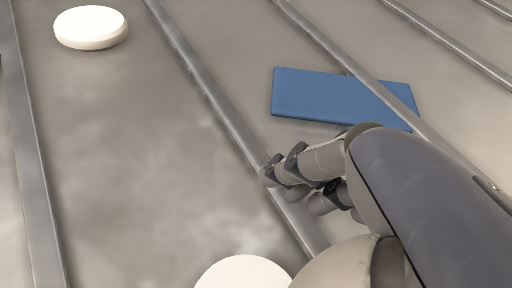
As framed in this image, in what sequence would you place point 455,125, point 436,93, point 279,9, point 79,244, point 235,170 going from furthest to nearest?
point 279,9
point 436,93
point 455,125
point 235,170
point 79,244

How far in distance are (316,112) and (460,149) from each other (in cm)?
12.1

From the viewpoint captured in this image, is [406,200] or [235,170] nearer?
[406,200]

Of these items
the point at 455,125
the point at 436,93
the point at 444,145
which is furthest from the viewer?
the point at 436,93

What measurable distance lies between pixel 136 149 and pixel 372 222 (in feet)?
0.718

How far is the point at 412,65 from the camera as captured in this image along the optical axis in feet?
1.366

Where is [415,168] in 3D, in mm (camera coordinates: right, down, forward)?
(42, 6, 106)

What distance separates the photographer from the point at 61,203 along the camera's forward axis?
251 millimetres

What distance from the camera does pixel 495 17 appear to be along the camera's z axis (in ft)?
1.726

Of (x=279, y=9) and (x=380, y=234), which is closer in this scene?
(x=380, y=234)

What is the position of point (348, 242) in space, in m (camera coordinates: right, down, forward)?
(0.023, 0.025, 0.102)

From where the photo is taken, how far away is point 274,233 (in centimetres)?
25.2

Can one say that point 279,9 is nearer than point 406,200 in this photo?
No

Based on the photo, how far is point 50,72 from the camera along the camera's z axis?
344mm

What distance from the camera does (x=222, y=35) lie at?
0.419m

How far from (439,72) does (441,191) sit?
1.174 feet

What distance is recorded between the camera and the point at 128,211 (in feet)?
0.827

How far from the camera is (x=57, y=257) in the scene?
21.7 centimetres

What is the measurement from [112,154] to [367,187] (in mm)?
217

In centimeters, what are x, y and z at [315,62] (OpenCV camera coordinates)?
(5.9, -8.1, 40.1)

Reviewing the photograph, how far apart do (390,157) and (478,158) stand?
0.252 m

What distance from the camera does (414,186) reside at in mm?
100

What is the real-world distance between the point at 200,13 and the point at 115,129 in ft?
0.666
